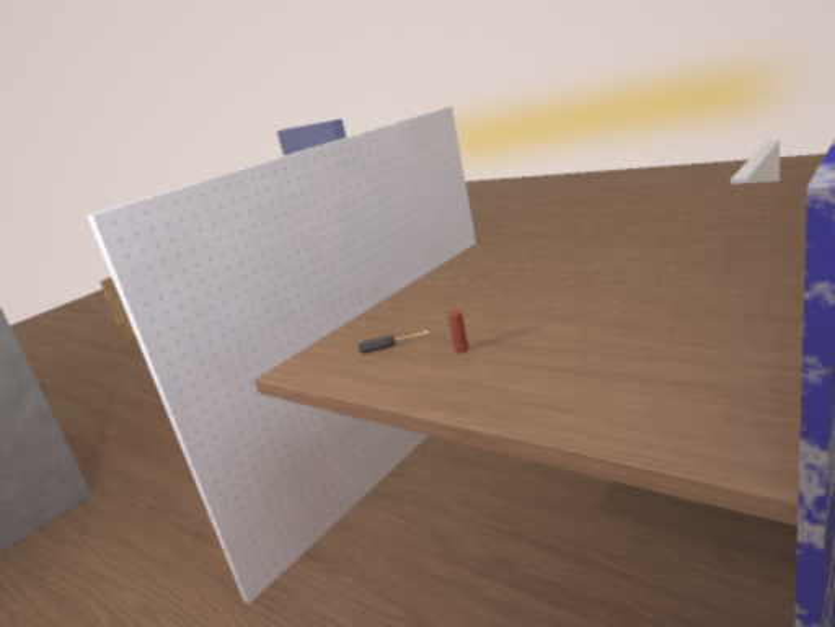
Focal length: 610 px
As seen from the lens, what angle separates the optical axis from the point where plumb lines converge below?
69 deg
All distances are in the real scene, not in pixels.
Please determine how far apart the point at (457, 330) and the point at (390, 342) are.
0.139 meters
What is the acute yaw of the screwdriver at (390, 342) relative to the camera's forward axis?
87 deg
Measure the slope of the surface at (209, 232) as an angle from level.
90 deg
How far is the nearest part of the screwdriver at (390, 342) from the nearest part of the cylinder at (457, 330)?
0.078 meters
